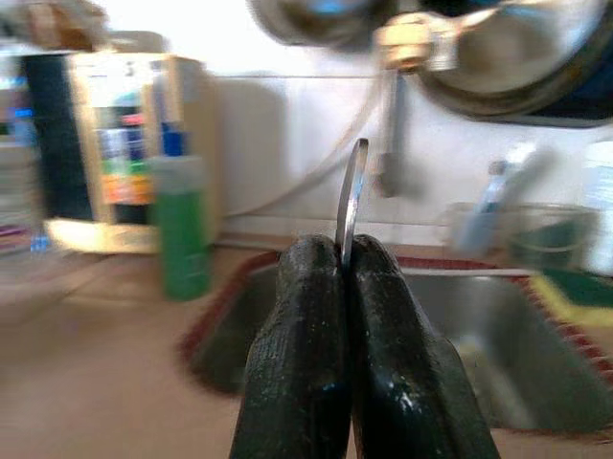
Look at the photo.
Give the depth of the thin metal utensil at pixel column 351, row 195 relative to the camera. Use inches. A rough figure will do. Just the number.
3
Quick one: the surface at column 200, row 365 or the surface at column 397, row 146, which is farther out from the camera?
surface at column 397, row 146
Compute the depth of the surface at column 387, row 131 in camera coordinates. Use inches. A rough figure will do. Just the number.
24
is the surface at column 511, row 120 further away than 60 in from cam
No
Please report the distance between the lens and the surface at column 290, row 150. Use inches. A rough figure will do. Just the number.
26
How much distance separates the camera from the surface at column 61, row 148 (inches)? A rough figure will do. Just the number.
20
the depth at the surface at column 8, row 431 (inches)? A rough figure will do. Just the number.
11
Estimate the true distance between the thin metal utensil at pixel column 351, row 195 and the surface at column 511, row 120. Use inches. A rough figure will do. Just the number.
24
